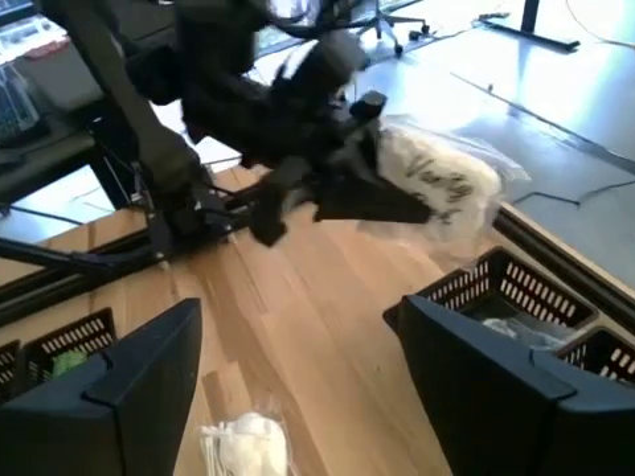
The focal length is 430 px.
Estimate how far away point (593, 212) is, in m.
1.606
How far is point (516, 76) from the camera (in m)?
2.480
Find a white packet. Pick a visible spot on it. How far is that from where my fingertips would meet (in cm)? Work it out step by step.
Where the fingertips would meet: pixel (309, 311), depth ≈ 10.9 cm
White packet: pixel (446, 167), depth ≈ 27.8 cm
Forward = object depth - fingertip depth = 27.8 - 10.9 = 16.9 cm
Right of the fingertips ≈ 10.6 cm
Down from the fingertips ≈ -6.5 cm
Distance = √(forward² + right² + down²) = √(16.9² + 10.6² + (-6.5)²) = 21.0 cm
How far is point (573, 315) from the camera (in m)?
0.394
